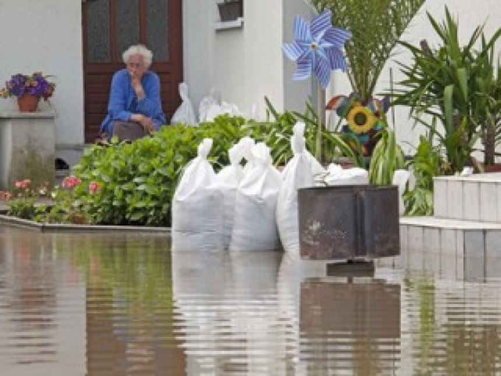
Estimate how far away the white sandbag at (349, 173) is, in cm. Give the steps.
Edges: (324, 177), (368, 177)
Actual size: about 31.0 cm
Apparent size = 368 - 324 = 44 px
Focal length: about 1990 px
Distance = focal length * actual size / apparent size = 1990 * 31.0 / 44 = 1402.0 cm
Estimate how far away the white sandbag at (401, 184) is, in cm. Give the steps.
Edges: (407, 170), (400, 216)
Actual size: about 33.2 cm
Apparent size = sqrt((407 - 400)^2 + (216 - 170)^2) = 47 px
Distance = focal length * actual size / apparent size = 1990 * 33.2 / 47 = 1405.7 cm
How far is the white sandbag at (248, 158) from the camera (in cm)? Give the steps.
Edges: (242, 138), (246, 172)
Actual size: about 24.3 cm
Apparent size = sqrt((246 - 242)^2 + (172 - 138)^2) = 34 px
Distance = focal length * actual size / apparent size = 1990 * 24.3 / 34 = 1422.3 cm
